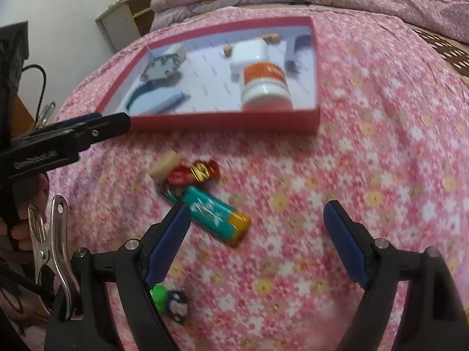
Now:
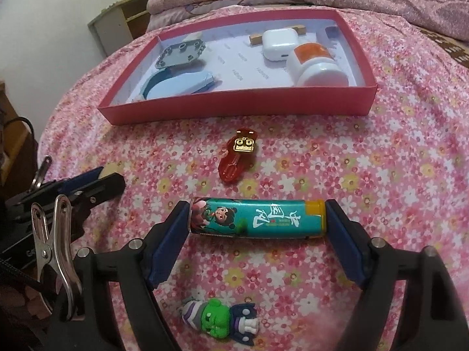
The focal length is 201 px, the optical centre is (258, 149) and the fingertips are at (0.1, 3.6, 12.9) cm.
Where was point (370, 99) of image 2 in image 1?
[314, 120]
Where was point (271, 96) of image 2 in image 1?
[216, 118]
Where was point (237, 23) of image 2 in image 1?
[217, 33]
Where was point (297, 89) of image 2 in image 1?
[235, 112]
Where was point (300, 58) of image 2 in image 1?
[245, 80]
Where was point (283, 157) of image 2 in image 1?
[224, 173]
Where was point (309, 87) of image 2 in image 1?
[247, 110]
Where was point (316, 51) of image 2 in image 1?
[261, 72]
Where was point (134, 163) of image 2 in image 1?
[117, 167]
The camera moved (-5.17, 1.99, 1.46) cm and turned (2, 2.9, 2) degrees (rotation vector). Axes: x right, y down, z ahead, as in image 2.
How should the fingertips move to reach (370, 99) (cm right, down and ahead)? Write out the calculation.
Match in image 1: (314, 120)
Lens distortion: too large to triangulate
Depth ≈ 13.1 cm
Right of the camera ≈ 8.5 cm
Down from the camera ≈ -3.8 cm
From the fingertips = (right, down, depth) − fingertips = (8.5, -3.8, 13.1) − (0.1, 3.6, 12.9) = (8.4, -7.4, 0.2) cm
If I closed now, would that point be between the fingertips? no
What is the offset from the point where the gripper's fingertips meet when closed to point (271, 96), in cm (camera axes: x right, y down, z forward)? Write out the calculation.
Match in image 1: (216, 118)
Lens distortion: small
With the camera's turn undone = (216, 118) rotated by (-2, -2.9, -2) degrees = (205, 126)
Parallax in x = 205 − 271 = -66 px
Pixels from centre = 205 − 258 = -53 px
Depth = (focal length × move right − pixels from centre × move ahead) ÷ parallax = (201 × (-5.17) − (-53) × 1.46) ÷ (-66) = (-1039.17 − (-77.38)) ÷ (-66) = -961.79 ÷ (-66) = 14.6 cm
Right of the camera ≈ 1.0 cm
Down from the camera ≈ -4.0 cm
From the fingertips = (right, down, depth) − fingertips = (1.0, -4.0, 14.6) − (0.1, 3.6, 12.9) = (0.9, -7.6, 1.7) cm
If I closed now, would that point be between the fingertips? no
